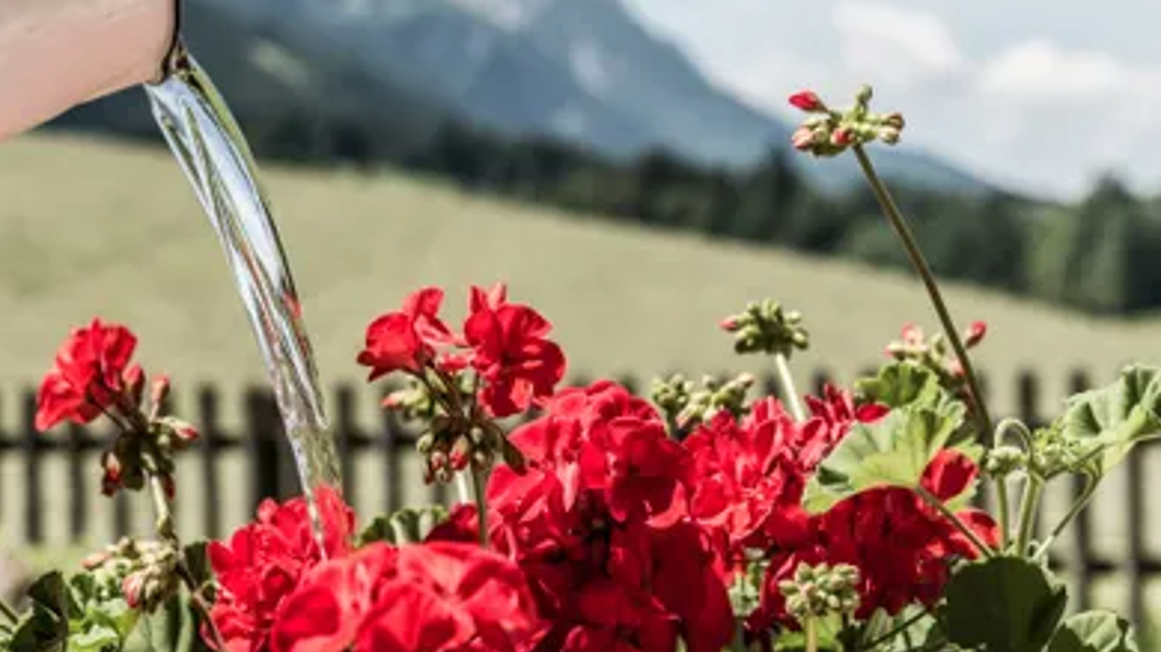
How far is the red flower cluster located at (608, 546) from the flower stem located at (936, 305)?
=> 19 cm
